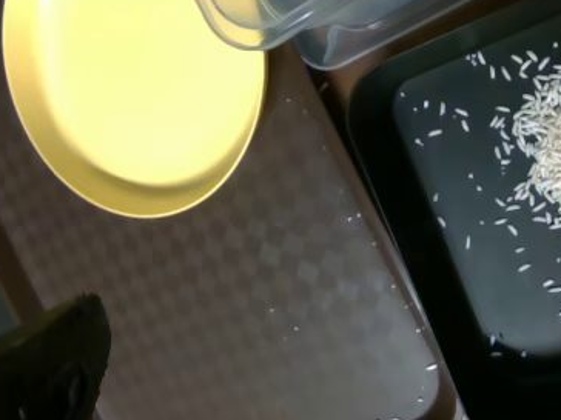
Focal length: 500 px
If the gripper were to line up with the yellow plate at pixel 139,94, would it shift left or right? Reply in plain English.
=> To grasp the yellow plate at pixel 139,94, the jaws have to slide left.
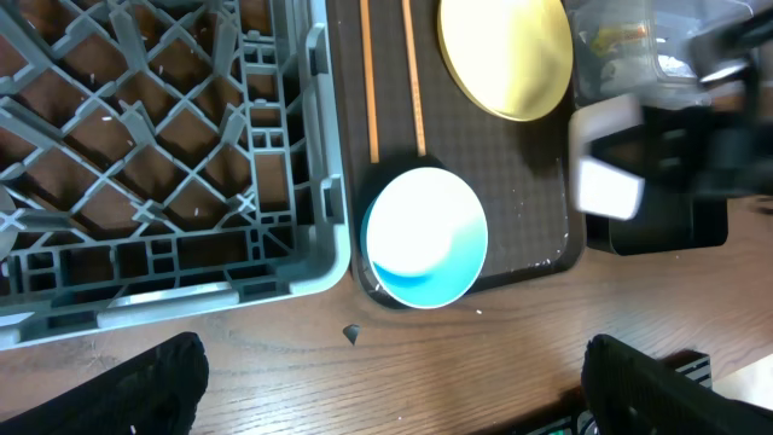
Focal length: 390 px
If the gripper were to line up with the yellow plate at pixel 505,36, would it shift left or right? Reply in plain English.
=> To grasp the yellow plate at pixel 505,36, the jaws have to slide right.
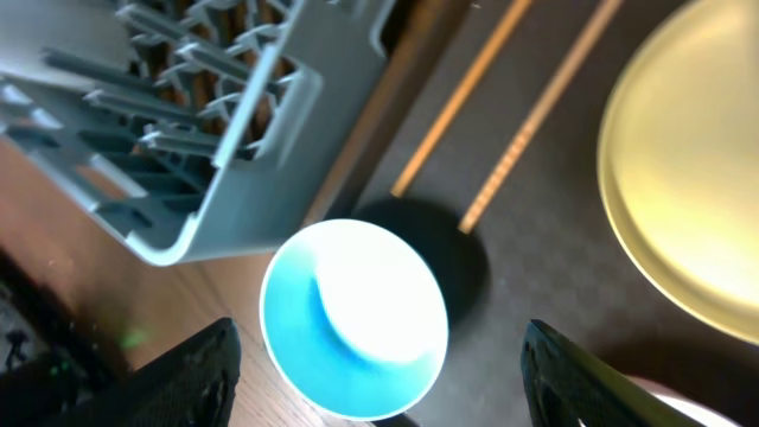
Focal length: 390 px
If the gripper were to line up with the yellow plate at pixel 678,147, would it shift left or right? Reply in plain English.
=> To grasp the yellow plate at pixel 678,147, the jaws have to slide right.
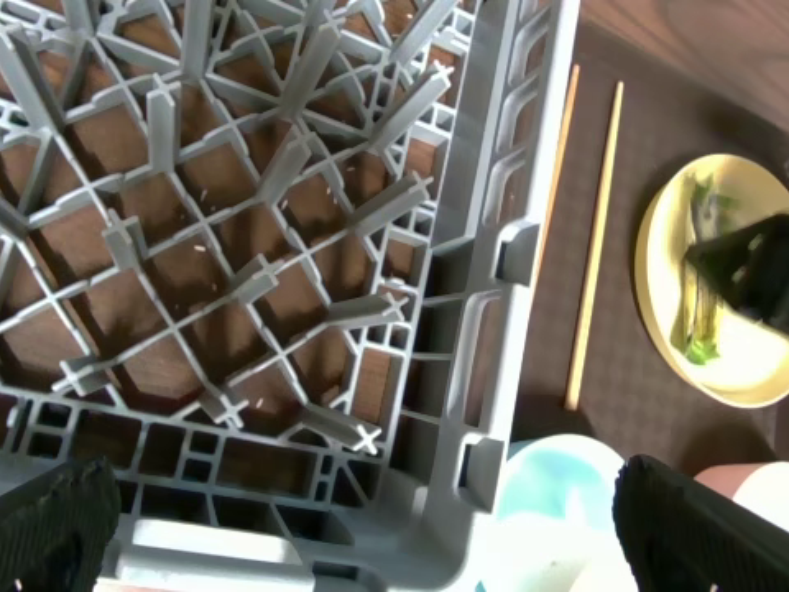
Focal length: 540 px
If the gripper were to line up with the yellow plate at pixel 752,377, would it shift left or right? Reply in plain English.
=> To grasp the yellow plate at pixel 752,377, the jaws have to slide right.
